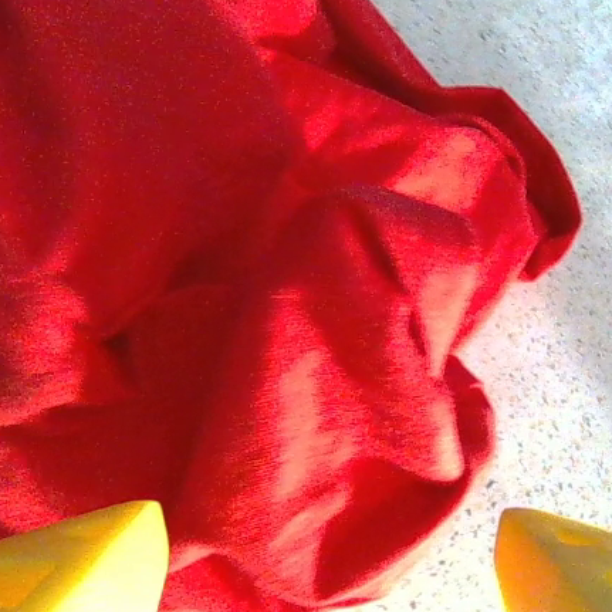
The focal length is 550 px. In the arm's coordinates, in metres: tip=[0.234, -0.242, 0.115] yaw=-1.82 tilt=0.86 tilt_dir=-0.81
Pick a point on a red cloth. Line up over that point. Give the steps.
Red cloth: at (172, 247)
Spot straight below the gripper: (295, 528)
Error right in the image ~ -0.025 m
Error up in the image ~ 0.053 m
Image right, in the arm's axes = (cos(yaw), sin(yaw)) = (cos(-1.82), sin(-1.82)) = (-0.247, -0.969)
Image up, in the arm's axes = (-sin(yaw), cos(yaw)) = (0.969, -0.247)
Move = error right * image right + error up * image up = -0.025 * (-0.247, -0.969) + 0.053 * (0.969, -0.247) = (0.058, 0.011) m
New position = tip + move = (0.234, -0.242) + (0.058, 0.011) = (0.292, -0.231) m
Distance to move = sqrt(0.058**2 + 0.011**2) = 0.059 m
Lined up already (within 0.02 m)? 0.059 >= 0.02, so no
